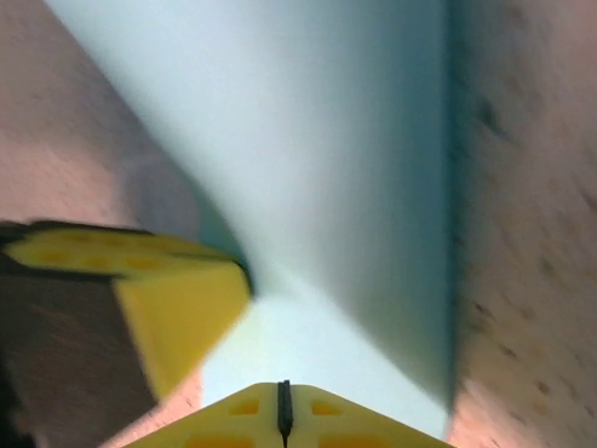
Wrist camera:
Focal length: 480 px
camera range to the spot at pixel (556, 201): 7.4 centimeters
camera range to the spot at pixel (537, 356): 8.2 centimeters
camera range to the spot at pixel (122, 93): 17.6 centimeters
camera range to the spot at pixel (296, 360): 13.4 centimeters
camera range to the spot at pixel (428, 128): 8.6 centimeters
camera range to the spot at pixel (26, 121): 28.8 centimeters
